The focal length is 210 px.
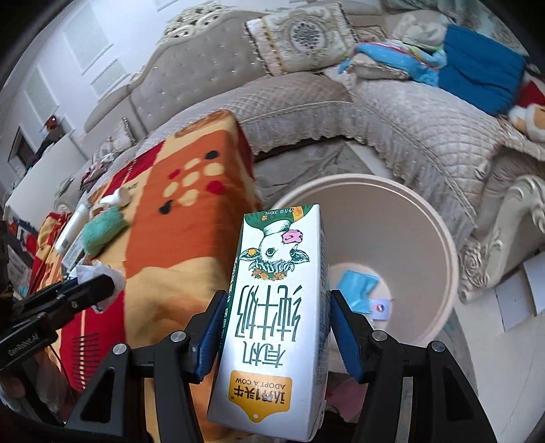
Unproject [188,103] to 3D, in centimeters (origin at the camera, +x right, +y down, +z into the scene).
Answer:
(-64.5, -104.4, 123.3)

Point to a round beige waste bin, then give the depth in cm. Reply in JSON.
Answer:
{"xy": [419, 238], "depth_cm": 25.7}

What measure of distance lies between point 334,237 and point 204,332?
344mm

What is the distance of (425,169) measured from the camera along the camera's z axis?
0.481 m

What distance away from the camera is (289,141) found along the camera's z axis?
103.9 centimetres

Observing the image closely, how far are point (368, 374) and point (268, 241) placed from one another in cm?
7.6

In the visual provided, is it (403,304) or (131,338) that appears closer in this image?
(131,338)

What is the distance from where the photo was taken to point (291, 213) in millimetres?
111

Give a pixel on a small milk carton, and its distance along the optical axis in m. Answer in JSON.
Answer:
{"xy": [276, 306], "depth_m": 0.087}

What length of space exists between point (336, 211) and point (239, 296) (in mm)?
274

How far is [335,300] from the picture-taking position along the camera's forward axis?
0.103m

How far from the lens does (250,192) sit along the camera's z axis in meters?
0.392

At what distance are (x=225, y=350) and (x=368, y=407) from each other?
0.062 m

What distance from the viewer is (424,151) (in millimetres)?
453

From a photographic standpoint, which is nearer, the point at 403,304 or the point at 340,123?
the point at 403,304

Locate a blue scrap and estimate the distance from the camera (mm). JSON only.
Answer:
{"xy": [358, 290], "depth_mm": 400}

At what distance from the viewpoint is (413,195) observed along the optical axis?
239 millimetres

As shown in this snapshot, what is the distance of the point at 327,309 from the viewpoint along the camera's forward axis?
0.320 feet

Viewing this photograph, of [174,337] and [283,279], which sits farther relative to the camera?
[283,279]

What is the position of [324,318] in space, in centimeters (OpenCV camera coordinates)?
(2.2, 3.4, 8.9)
